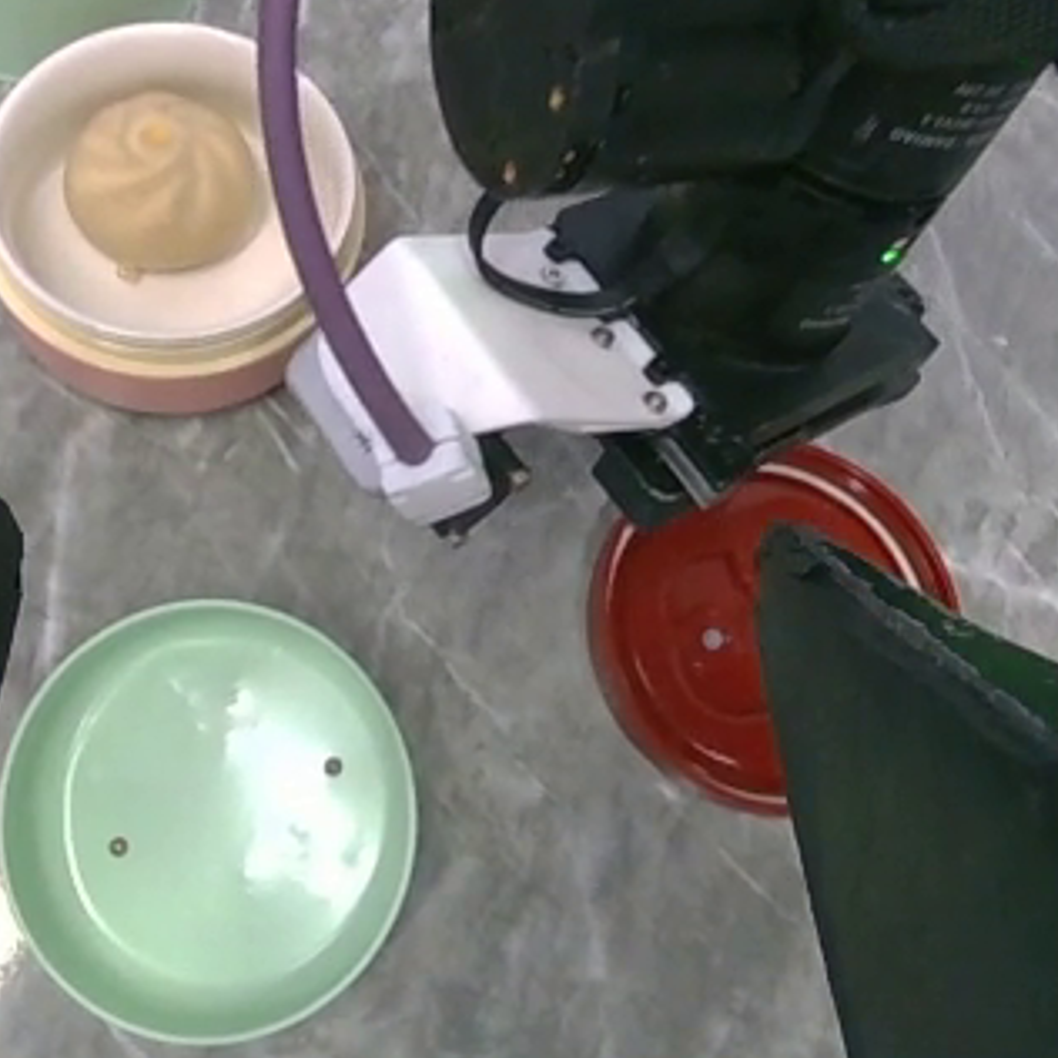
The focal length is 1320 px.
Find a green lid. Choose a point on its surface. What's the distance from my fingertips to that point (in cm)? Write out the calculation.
Where the fingertips would meet: at (382, 549), depth ≈ 14.9 cm
Green lid: at (212, 788), depth ≈ 36.7 cm
Forward = object depth - fingertip depth = 36.7 - 14.9 = 21.8 cm
Right of the fingertips ≈ -5.6 cm
Down from the fingertips ≈ 9.3 cm
Distance = sqrt(forward^2 + right^2 + down^2) = sqrt(21.8^2 + (-5.6)^2 + 9.3^2) = 24.4 cm
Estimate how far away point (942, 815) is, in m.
0.096
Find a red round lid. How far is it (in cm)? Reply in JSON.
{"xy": [674, 604], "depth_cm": 40.8}
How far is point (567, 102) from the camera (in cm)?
20.8
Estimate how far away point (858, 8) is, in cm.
20.9
